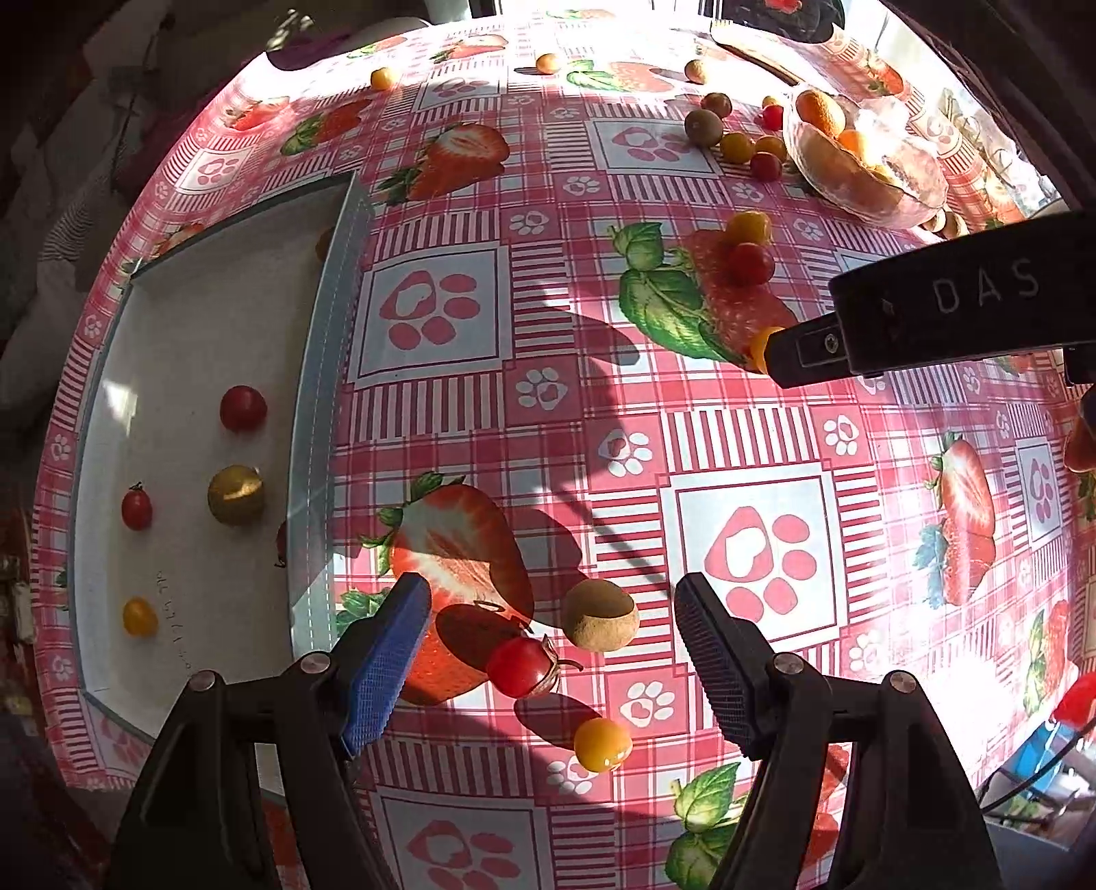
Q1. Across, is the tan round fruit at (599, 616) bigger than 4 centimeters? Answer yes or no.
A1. No.

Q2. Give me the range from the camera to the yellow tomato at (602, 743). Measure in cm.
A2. 12 centimeters.

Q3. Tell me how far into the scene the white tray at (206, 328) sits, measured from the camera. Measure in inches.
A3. 7 inches.

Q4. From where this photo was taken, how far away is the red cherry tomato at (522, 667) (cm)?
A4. 13 centimeters.

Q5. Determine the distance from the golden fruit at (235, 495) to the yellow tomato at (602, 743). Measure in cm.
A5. 17 centimeters.

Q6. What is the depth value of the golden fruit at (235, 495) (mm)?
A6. 137 millimeters.

